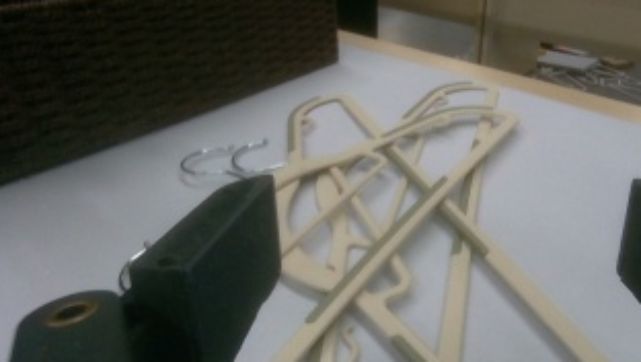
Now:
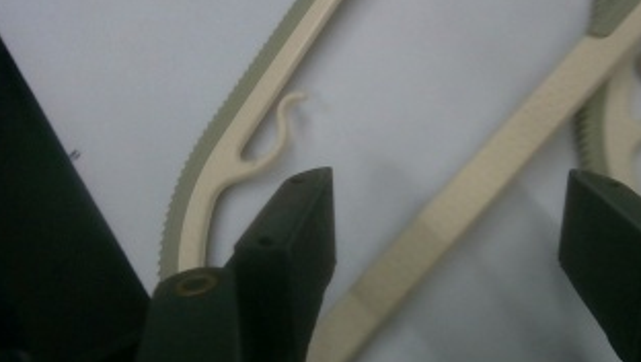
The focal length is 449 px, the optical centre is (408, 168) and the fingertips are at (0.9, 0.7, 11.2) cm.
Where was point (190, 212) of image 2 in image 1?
out of view
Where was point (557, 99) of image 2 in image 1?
[287, 357]
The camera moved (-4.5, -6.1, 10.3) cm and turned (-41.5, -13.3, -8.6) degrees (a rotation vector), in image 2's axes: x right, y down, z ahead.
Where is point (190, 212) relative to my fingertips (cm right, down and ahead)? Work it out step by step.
In image 1: out of view, so can't triangulate
Estimated depth ≈ 12.6 cm
Right of the camera = (x - centre x) · depth / focal length = (190 - 408) · 12.6 / 449 = -6.1 cm
Down from the camera = (y - centre y) · depth / focal length = (212 - 168) · 12.6 / 449 = 1.2 cm
Offset = (right, down, depth) - fingertips = (-6.1, 1.2, 12.6) - (0.9, 0.7, 11.2) = (-7.0, 0.5, 1.4) cm
Between the fingers? no
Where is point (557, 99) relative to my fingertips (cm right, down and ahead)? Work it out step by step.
In image 1: (287, 357)
Lens distortion: small
With the camera's turn undone = (287, 357) rotated by (41.5, 13.3, 8.6) degrees = (399, 4)
Shift in x = 399 - 557 = -158 px
Pixels from centre = 399 - 408 = -9 px
Depth = (focal length · move right - pixels from centre · move ahead) / shift = (449 · (-4.5) - (-9) · 10.3) / (-158) = (-2020.5 - (-92.7)) / (-158) = -1927.8 / (-158) = 12.2 cm
Right of the camera = (x - centre x) · depth / focal length = (557 - 408) · 12.2 / 449 = 4.0 cm
Down from the camera = (y - centre y) · depth / focal length = (99 - 168) · 12.2 / 449 = -1.9 cm
Offset = (right, down, depth) - fingertips = (4.0, -1.9, 12.2) - (0.9, 0.7, 11.2) = (3.1, -2.6, 1.0) cm
Between the fingers? no
